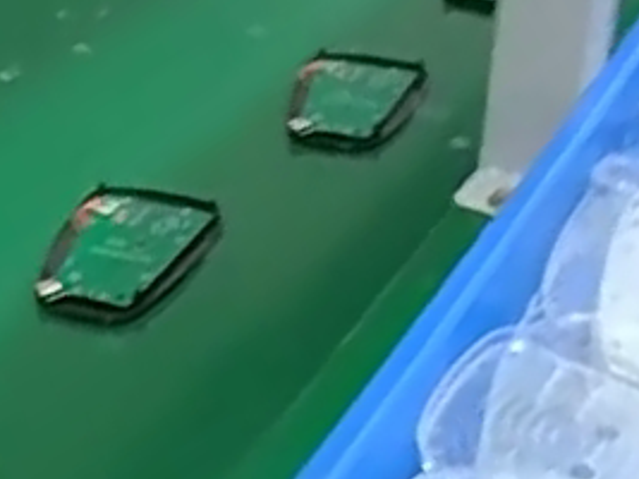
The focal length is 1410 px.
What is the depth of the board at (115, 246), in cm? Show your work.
Edge pixels: (45, 253), (207, 252)
Real span ≈ 7.0 cm
Span in the image = sqrt((207 - 45)^2 + (253 - 252)^2) = 162 px
Distance from the camera = focal length * real span / span in the image = 1410 * 7.0 / 162 = 60.9 cm
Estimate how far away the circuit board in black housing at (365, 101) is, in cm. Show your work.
Edge pixels: (290, 99), (419, 99)
Real span ≈ 6.7 cm
Span in the image = 419 - 290 = 129 px
Distance from the camera = focal length * real span / span in the image = 1410 * 6.7 / 129 = 73.2 cm
